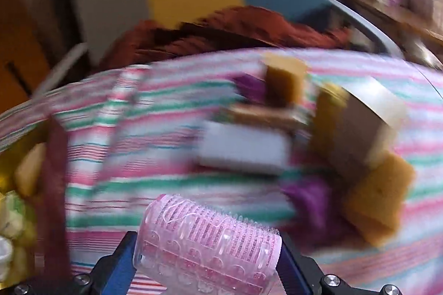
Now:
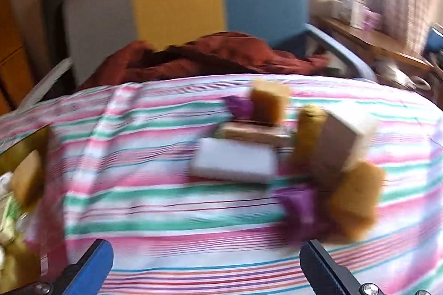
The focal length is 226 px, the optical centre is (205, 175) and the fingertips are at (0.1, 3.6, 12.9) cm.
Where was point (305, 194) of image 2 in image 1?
[318, 190]
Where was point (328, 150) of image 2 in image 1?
[348, 137]
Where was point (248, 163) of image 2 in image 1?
[257, 150]
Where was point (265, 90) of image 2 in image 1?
[278, 67]
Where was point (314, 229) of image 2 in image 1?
[327, 230]
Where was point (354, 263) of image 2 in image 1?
[369, 273]
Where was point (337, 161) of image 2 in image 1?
[358, 151]
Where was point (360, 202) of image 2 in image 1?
[382, 201]
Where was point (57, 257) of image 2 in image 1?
[59, 251]
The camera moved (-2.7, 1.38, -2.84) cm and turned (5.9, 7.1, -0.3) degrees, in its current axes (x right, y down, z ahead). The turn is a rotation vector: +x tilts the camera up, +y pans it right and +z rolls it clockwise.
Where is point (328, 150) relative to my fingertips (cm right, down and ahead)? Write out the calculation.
Same point in image 1: (348, 137)
Lens distortion: too large to triangulate
Estimated depth ≈ 22.8 cm
Right of the camera ≈ 13.8 cm
Down from the camera ≈ -2.8 cm
Offset = (right, down, depth) − fingertips = (13.8, -2.8, 22.8) − (0.1, 3.6, 12.9) = (13.7, -6.4, 9.9) cm
Between the fingers? no
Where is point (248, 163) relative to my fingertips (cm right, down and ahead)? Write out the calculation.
Same point in image 1: (257, 150)
Lens distortion: small
Corrected for the turn = (257, 150) rotated by (-5.9, -7.1, 0.3) degrees = (228, 174)
Parallax in x = 228 − 248 = -20 px
Pixels from centre = 228 − 205 = 23 px
Depth = (focal length × move right − pixels from centre × move ahead) / parallax = (226 × (-2.7) − 23 × (-2.84)) / (-20) = (-610.2 − (-65.32)) / (-20) = -544.88 / (-20) = 27.2 cm
Right of the camera = (x − centre x) × depth / focal length = (248 − 205) × 27.2 / 226 = 5.2 cm
Down from the camera = (y − centre y) × depth / focal length = (163 − 175) × 27.2 / 226 = -1.4 cm
Offset = (right, down, depth) − fingertips = (5.2, -1.4, 27.2) − (0.1, 3.6, 12.9) = (5.1, -5.0, 14.3) cm
Between the fingers? no
